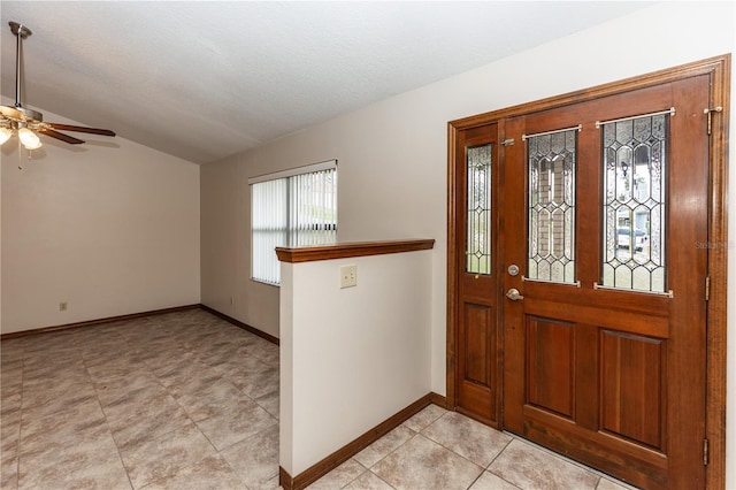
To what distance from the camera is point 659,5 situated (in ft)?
5.39

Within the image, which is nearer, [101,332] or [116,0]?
[116,0]

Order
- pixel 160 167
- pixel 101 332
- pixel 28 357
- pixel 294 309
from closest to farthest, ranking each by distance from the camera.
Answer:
pixel 294 309 < pixel 28 357 < pixel 101 332 < pixel 160 167

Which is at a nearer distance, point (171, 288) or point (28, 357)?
point (28, 357)

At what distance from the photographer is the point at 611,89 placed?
1780mm

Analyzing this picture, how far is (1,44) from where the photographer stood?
2822 millimetres

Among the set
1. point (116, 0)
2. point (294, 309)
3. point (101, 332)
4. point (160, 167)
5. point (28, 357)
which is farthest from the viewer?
point (160, 167)

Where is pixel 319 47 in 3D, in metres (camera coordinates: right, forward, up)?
(-0.32, 2.21, 1.29)

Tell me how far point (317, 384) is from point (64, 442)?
1.74 meters

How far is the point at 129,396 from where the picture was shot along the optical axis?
2764mm

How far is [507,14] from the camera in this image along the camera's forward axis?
1792 millimetres

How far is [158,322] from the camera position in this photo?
16.4 feet

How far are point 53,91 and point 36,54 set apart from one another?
985 millimetres

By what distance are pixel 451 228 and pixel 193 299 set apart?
5003 millimetres

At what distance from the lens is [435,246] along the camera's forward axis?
2543mm

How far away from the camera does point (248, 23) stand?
6.72 feet

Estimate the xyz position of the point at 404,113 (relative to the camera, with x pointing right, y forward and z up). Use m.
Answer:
(0.29, 2.70, 1.05)

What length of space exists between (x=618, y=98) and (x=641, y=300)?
106 cm

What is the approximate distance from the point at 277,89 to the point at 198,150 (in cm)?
266

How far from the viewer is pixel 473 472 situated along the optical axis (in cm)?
186

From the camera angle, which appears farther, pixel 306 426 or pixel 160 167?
pixel 160 167

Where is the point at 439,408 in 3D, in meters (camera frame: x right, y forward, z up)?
(0.53, 2.52, -1.22)

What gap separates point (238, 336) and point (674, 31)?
4683 mm
